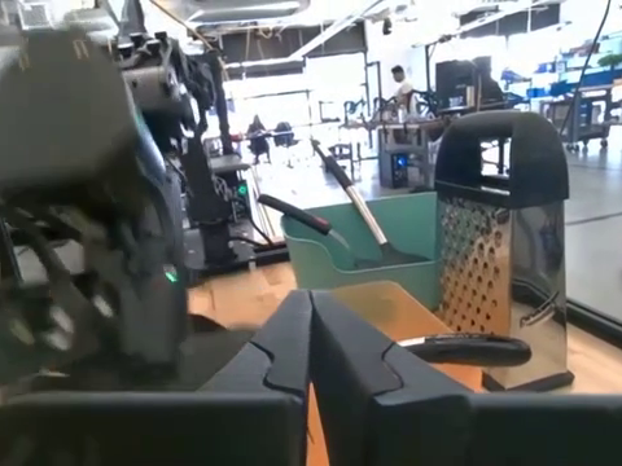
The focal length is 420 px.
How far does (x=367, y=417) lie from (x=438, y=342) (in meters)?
0.275

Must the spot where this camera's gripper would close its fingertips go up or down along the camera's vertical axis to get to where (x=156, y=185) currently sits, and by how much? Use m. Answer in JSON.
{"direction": "up", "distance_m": 0.042}

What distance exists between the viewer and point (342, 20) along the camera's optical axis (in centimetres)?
509.1

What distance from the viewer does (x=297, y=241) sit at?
0.502m

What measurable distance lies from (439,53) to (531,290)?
544.4 cm

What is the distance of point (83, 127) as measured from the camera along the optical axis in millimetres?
159

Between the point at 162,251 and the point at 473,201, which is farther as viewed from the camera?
the point at 473,201

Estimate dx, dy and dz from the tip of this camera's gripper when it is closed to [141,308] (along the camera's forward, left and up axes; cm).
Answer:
(8.5, 8.2, -1.7)

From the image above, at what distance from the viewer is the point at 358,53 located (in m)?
5.136

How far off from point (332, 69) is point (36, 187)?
5.339 metres

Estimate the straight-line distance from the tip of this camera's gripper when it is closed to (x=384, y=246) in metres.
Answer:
0.530

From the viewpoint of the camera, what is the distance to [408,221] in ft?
2.128

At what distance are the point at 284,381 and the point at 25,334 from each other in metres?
0.152

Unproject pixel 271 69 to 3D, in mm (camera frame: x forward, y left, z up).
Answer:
(5001, 482, 1960)

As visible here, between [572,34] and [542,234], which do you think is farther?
[572,34]

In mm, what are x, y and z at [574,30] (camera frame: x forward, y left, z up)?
(5069, -3003, 2324)

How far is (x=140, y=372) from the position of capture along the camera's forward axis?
0.607 ft

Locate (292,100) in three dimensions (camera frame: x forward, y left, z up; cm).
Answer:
(508.5, 23.9, 160.6)

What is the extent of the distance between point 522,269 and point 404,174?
182.79 inches

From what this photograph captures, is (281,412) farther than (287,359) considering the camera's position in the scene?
No

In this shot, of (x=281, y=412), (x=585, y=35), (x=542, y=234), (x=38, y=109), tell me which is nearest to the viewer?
(x=281, y=412)

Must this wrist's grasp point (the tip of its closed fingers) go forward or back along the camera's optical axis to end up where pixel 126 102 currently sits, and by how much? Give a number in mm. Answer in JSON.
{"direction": "forward", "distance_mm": 57}

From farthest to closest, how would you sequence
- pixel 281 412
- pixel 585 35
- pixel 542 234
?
pixel 585 35, pixel 542 234, pixel 281 412

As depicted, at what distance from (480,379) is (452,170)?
0.201 meters

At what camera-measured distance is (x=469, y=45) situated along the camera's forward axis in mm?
5160

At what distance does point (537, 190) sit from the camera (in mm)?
354

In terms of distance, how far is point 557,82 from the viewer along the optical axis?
516.0cm
